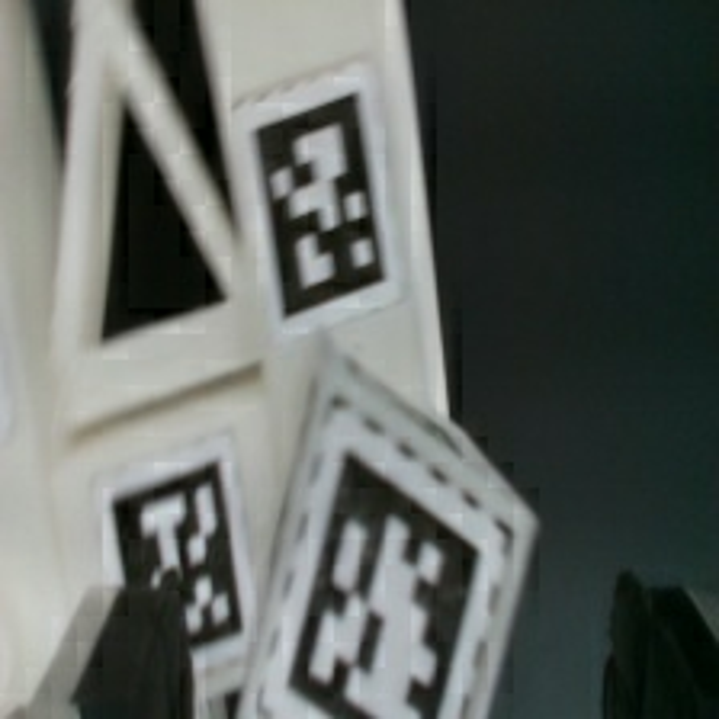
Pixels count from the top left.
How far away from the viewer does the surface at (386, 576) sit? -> around 7.1 cm
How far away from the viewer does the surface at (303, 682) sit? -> around 7.0 cm
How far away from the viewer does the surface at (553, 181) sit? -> around 19.2 cm
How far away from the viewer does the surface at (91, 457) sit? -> around 9.5 cm
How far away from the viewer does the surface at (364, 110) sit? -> around 9.7 cm
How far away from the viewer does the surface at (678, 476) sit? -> around 20.5 cm
